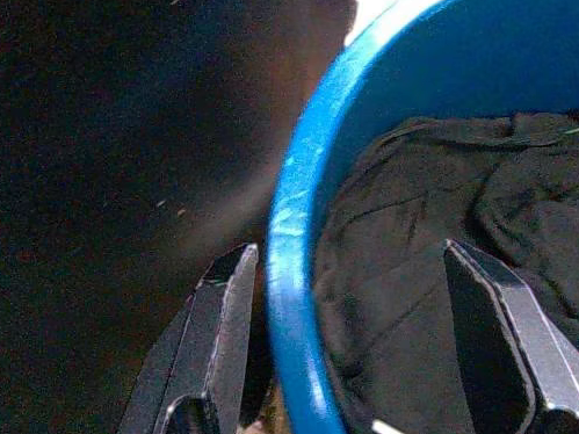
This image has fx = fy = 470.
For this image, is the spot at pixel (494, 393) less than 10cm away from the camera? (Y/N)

Y

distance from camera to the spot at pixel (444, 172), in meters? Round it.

That's 0.27m.

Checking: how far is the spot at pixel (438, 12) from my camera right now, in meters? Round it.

0.21m, roughly.

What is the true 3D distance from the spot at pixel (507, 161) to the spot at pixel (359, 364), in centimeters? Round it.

My estimate is 16cm.

